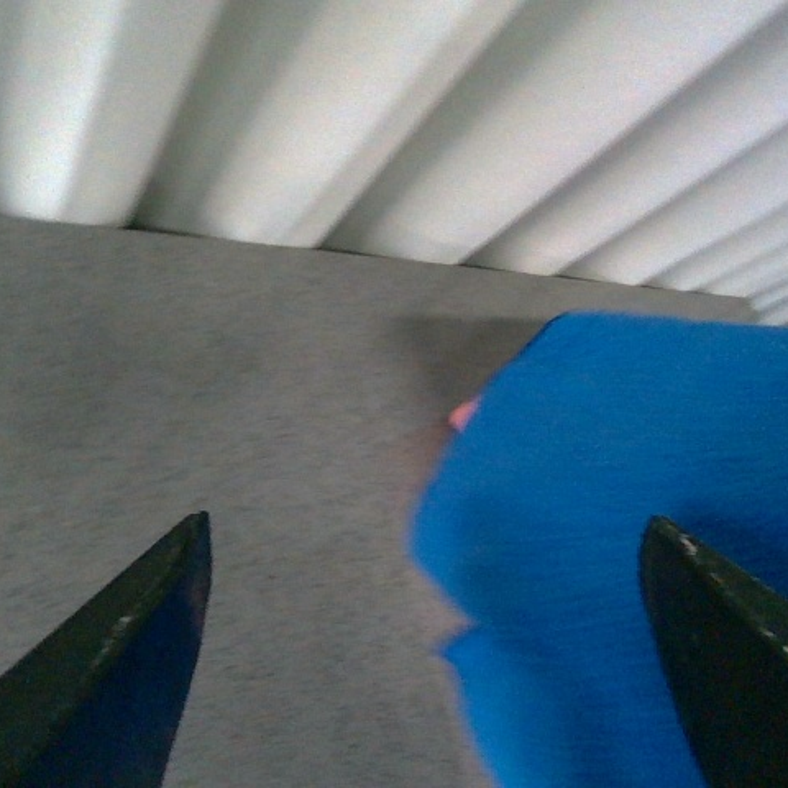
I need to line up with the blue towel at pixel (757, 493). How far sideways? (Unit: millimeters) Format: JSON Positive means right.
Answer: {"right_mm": 59}
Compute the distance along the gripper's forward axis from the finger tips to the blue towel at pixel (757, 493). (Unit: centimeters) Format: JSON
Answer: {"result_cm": 1.2}
